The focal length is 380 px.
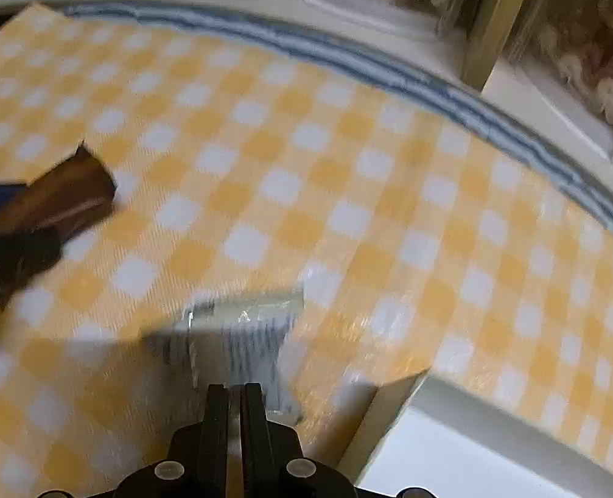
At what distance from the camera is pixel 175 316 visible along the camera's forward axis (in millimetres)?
156

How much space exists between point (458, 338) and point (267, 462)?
0.13m

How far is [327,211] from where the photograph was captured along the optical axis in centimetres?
18.8

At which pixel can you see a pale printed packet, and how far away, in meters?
(240, 338), 0.125 meters

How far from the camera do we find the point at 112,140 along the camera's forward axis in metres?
0.19

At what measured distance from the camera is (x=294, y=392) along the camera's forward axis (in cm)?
15.0

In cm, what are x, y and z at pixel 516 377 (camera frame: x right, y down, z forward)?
(11.4, 6.1, 16.8)

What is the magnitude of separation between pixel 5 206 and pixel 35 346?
7.3 cm

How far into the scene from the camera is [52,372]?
5.31 inches

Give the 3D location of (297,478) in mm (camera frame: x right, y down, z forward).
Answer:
(0, 45, 64)

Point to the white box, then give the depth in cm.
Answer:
[514,466], 14.7 cm

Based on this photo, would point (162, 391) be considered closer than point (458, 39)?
Yes

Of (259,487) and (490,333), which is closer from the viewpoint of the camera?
(259,487)

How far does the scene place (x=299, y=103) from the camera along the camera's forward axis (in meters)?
0.22

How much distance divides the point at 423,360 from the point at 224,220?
11.6 centimetres

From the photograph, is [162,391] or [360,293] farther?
[360,293]

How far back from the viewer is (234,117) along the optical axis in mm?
207

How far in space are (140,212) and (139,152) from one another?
4.0 centimetres

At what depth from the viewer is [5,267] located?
0.406 feet
